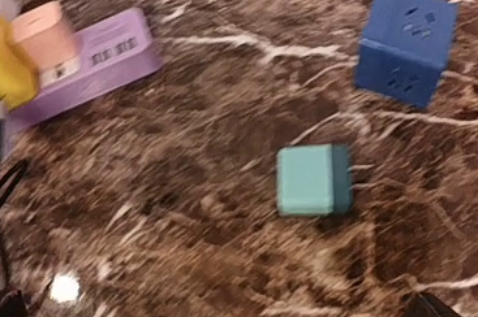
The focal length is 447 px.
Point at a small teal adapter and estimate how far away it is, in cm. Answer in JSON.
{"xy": [311, 180], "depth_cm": 27.0}
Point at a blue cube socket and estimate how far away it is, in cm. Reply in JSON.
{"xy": [408, 43], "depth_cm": 26.6}
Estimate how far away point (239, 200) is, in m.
0.298
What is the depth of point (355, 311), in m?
0.247
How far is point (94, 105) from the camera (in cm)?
35.9
